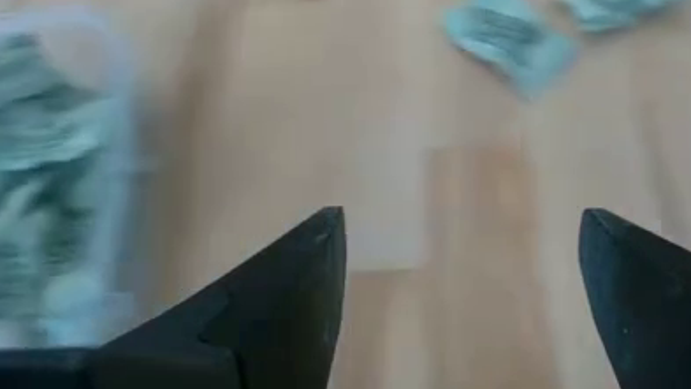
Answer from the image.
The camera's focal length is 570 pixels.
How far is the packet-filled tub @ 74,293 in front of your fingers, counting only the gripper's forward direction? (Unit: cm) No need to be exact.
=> Roughly 6cm
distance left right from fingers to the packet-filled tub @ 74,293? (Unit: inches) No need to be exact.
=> Left: 5in
